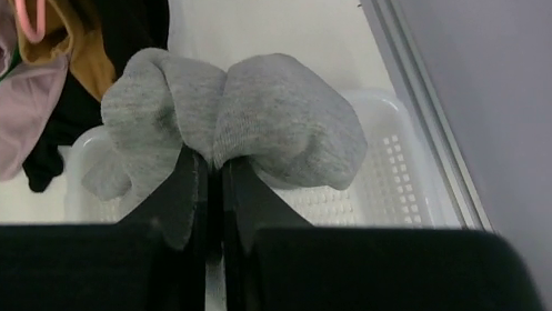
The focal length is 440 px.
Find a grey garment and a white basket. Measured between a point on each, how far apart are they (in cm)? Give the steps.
Grey garment: pixel (269, 110), depth ≈ 12.6 cm
White basket: pixel (392, 192), depth ≈ 46.7 cm
Gap in the image plane ≈ 19.9 cm
Depth gap = 46.7 - 12.6 = 34.1 cm
Total distance = sqrt(gap in the image plane^2 + depth gap^2) = sqrt(19.9^2 + 34.1^2) = 39.5 cm
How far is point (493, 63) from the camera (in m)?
0.499
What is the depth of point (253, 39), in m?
0.581
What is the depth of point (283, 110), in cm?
12.7
